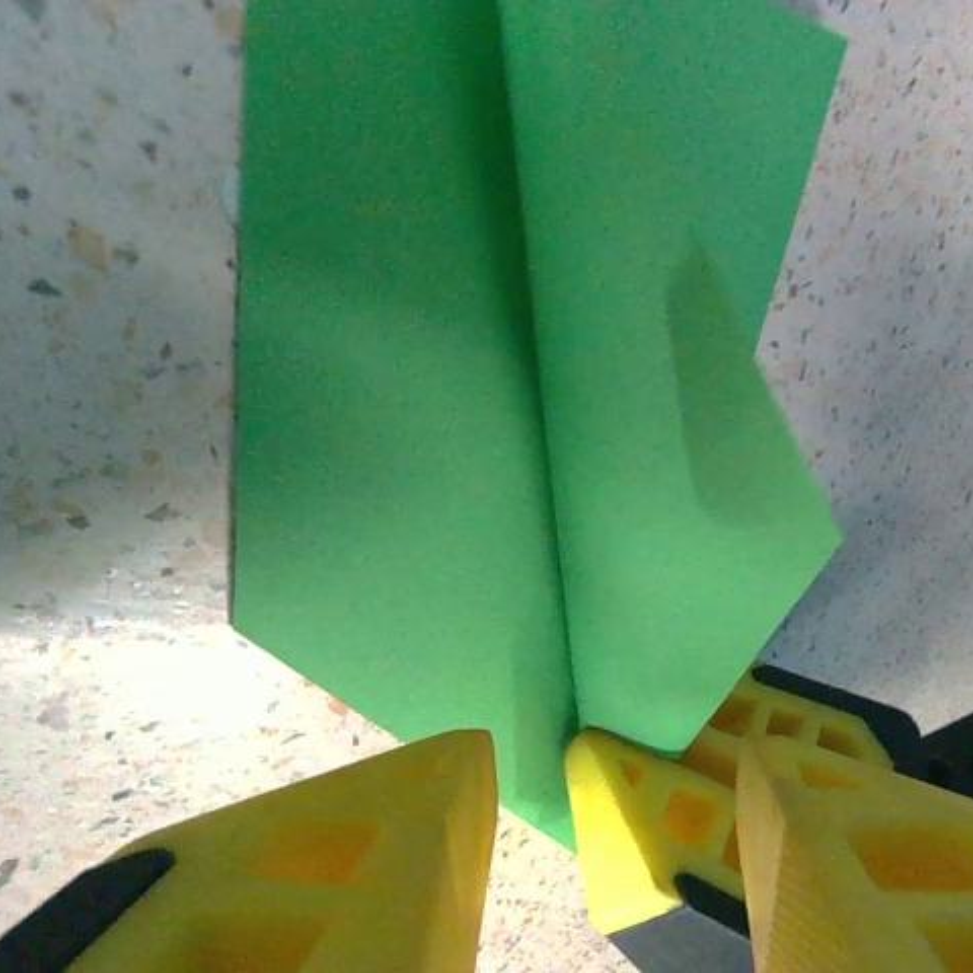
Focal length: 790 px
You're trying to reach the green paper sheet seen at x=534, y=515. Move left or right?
My answer: left.
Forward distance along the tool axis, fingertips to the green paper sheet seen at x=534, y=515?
Approximately 5.8 cm.
